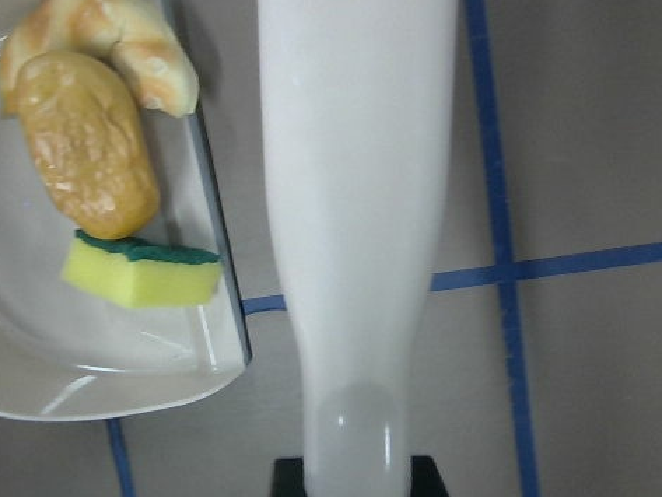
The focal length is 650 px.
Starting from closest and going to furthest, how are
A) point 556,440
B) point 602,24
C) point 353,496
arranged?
point 353,496
point 602,24
point 556,440

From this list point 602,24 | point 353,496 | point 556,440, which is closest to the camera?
point 353,496

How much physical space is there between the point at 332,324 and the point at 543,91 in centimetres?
23.4

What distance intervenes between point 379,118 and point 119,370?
0.298m

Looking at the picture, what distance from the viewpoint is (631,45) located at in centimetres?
31.9

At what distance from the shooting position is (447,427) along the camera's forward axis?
361 mm

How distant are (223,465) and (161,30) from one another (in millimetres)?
248

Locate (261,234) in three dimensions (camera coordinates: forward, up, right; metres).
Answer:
(0.355, 0.008, -0.039)

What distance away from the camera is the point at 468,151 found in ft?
1.105

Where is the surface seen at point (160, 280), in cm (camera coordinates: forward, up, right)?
(33.8, -1.7, -9.0)

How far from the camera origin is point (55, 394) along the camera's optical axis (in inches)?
14.84

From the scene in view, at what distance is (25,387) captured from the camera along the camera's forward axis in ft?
1.229

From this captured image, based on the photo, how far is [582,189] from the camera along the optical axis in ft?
1.090

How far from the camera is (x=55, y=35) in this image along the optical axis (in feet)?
1.090

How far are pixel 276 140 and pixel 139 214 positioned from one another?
8.31 inches

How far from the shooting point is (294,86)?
138 millimetres

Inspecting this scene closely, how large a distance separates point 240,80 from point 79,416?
0.212 metres

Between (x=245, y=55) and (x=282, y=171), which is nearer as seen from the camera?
(x=282, y=171)

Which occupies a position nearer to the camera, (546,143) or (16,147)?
(546,143)

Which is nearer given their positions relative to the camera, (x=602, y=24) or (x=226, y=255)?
(x=602, y=24)

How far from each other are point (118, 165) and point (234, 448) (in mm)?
177

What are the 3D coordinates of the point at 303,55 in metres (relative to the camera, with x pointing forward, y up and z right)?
(0.137, 0.041, -0.006)

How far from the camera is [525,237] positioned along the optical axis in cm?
34.0
